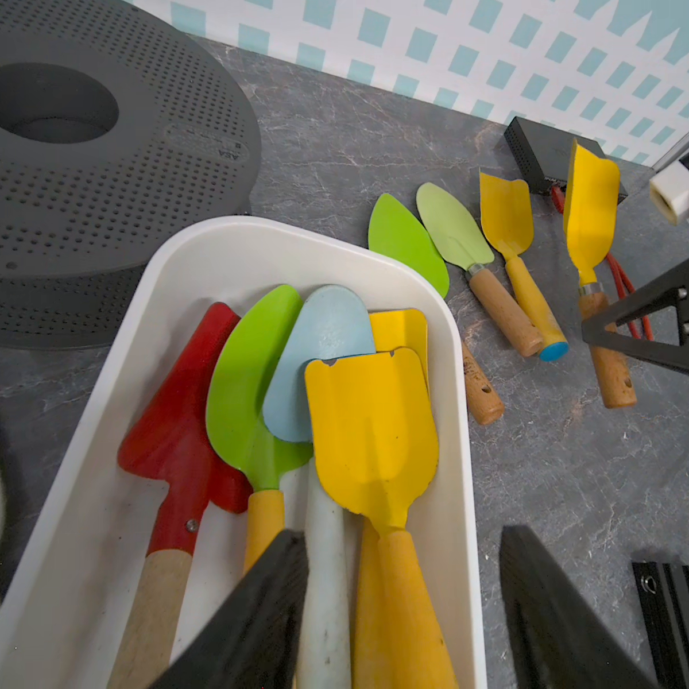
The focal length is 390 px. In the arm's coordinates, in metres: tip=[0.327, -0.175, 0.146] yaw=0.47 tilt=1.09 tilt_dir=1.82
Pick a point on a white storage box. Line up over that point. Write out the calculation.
White storage box: pixel (57, 630)
Where the gripper would land: (307, 575)
Offset right in the picture ≈ -0.087 m
Offset up in the picture ≈ -0.016 m
Picture right, in the arm's axes = (cos(yaw), sin(yaw)) = (cos(0.47), sin(0.47)) = (0.892, 0.453)
Picture up, in the arm's axes = (-sin(yaw), cos(yaw)) = (-0.453, 0.892)
Move = offset right × picture right + offset up × picture up = -0.087 × (0.892, 0.453) + (-0.016) × (-0.453, 0.892) = (-0.070, -0.054) m
New position = tip + move = (0.327, -0.175) + (-0.070, -0.054) = (0.257, -0.229) m
Length of the move = √((-0.070)² + (-0.054)²) = 0.088 m
Already lined up (within 0.02 m)? 0.088 ≥ 0.02, so no
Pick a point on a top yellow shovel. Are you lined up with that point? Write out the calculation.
Top yellow shovel: pixel (593, 173)
Where the gripper would land: (307, 575)
Offset right in the picture ≈ 0.183 m
Offset up in the picture ≈ 0.263 m
Picture right, in the arm's axes = (cos(yaw), sin(yaw)) = (cos(0.47), sin(0.47)) = (0.892, 0.453)
Picture up, in the arm's axes = (-sin(yaw), cos(yaw)) = (-0.453, 0.892)
Move = offset right × picture right + offset up × picture up = 0.183 × (0.892, 0.453) + 0.263 × (-0.453, 0.892) = (0.044, 0.317) m
New position = tip + move = (0.327, -0.175) + (0.044, 0.317) = (0.371, 0.142) m
Length of the move = √(0.044² + 0.317²) = 0.320 m
Lined up (within 0.02 m)? 0.320 ≥ 0.02, so no
